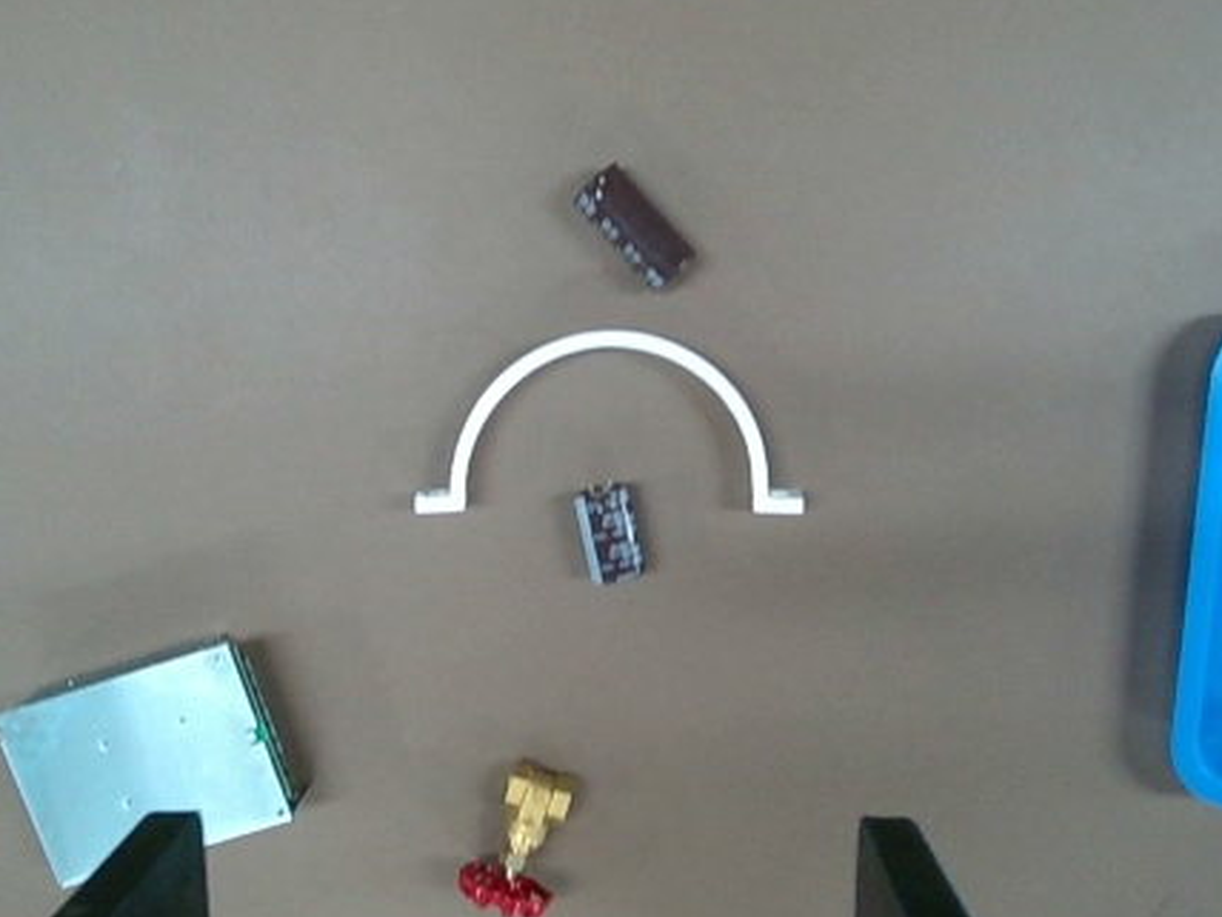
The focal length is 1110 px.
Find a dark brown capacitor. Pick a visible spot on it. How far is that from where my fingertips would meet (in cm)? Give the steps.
Where the fingertips would meet: pixel (530, 876), depth ≈ 16.4 cm
Dark brown capacitor: pixel (632, 232), depth ≈ 54.4 cm
Forward = object depth - fingertip depth = 54.4 - 16.4 = 38.0 cm
Right of the fingertips ≈ 2.6 cm
Down from the fingertips ≈ -17.3 cm
Total distance = √(forward² + right² + down²) = √(38.0² + 2.6² + (-17.3)²) = 41.8 cm
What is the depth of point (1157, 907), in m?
0.624
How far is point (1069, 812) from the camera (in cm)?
61.5
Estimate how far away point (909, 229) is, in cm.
57.1
